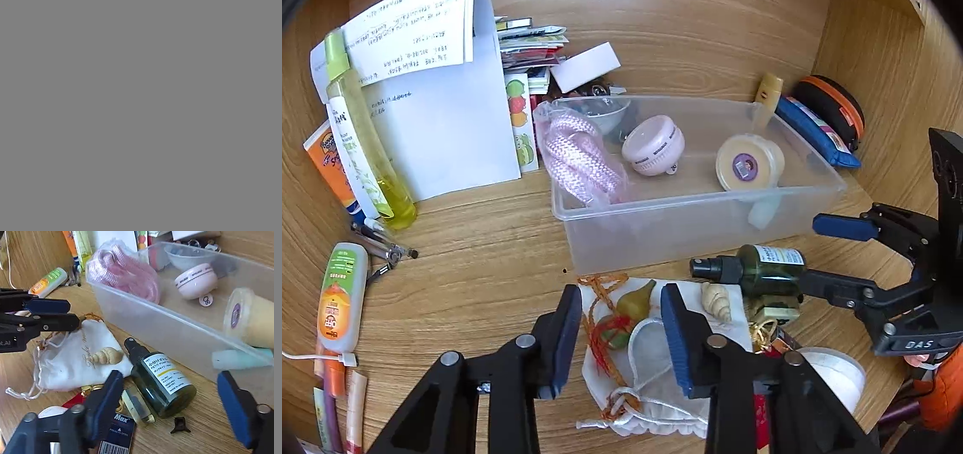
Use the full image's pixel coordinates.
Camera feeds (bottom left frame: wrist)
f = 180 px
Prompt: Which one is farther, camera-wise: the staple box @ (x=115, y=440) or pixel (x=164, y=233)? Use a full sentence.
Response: In this photo, of the staple box @ (x=115, y=440) and pixel (x=164, y=233), the more distant one is pixel (x=164, y=233).

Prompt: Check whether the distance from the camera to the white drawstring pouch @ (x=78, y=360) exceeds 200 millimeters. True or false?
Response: false

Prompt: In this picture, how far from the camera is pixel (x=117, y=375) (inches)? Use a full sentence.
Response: Pixel (x=117, y=375) lies at roughly 4.2 inches from the camera.

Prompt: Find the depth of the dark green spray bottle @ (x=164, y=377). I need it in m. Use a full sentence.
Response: The estimated depth of the dark green spray bottle @ (x=164, y=377) from the camera is 0.142 meters.

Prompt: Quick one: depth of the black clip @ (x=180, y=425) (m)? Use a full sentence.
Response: The black clip @ (x=180, y=425) is at a depth of 0.142 meters.

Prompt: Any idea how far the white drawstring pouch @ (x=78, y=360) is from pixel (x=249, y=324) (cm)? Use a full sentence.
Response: The actual distance between the white drawstring pouch @ (x=78, y=360) and pixel (x=249, y=324) is close to 16.9 centimeters.

